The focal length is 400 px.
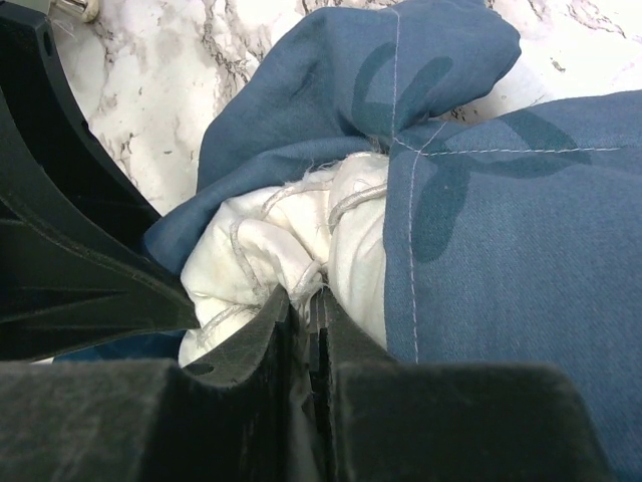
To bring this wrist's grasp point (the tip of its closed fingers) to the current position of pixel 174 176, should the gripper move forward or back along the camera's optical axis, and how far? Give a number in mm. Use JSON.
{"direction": "forward", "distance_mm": 119}

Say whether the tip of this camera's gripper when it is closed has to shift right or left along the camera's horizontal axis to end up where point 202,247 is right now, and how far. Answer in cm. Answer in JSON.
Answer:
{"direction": "left", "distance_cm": 3.8}

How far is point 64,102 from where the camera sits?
139 millimetres

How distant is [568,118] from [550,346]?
0.227ft

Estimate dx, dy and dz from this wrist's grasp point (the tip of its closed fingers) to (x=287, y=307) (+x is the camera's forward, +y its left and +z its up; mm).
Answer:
(-32, 4, -1)

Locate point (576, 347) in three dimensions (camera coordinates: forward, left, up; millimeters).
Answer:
(84, -54, -23)

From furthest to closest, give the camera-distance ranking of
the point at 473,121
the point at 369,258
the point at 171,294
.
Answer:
the point at 473,121 → the point at 171,294 → the point at 369,258

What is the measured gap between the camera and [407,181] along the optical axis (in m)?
0.112

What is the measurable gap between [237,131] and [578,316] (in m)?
0.153

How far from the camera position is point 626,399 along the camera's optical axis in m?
0.079

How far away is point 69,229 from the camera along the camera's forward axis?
0.119m

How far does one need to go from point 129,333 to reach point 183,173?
5.54 inches

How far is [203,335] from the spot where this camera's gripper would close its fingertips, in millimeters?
41

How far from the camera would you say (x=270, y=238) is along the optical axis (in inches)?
5.15

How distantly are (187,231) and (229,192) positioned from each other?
0.023 m

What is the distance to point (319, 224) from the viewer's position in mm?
133

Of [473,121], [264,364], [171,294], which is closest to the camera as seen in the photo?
[264,364]

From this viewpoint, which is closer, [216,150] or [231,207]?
[231,207]

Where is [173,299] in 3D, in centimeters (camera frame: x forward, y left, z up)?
(15.4, 5.8, -2.2)

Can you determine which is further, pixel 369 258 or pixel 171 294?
pixel 171 294

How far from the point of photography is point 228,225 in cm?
13.9

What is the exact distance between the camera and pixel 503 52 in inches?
5.66

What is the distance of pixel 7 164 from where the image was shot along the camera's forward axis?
3.91 inches

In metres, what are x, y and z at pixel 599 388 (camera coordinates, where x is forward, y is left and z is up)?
(0.080, -0.057, -0.030)

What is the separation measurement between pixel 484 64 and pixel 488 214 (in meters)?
0.070

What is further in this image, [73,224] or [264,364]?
[73,224]

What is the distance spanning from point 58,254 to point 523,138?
14.9cm
